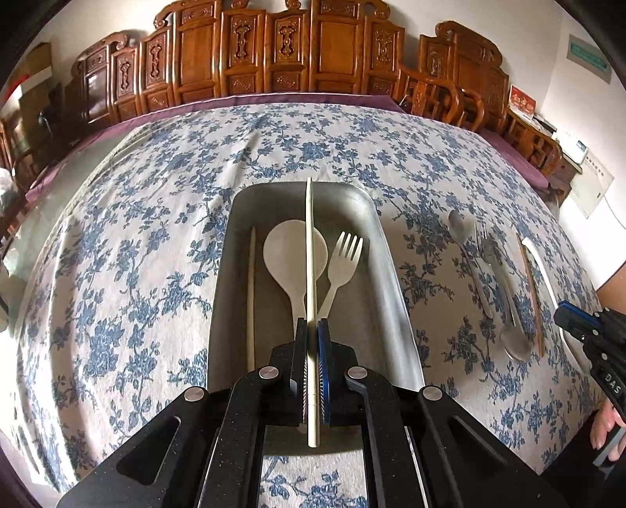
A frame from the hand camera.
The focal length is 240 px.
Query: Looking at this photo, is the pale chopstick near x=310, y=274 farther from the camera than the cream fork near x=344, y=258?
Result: No
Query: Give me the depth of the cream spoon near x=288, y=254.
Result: Roughly 7.7 inches
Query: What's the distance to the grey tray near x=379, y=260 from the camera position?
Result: Roughly 7.4 inches
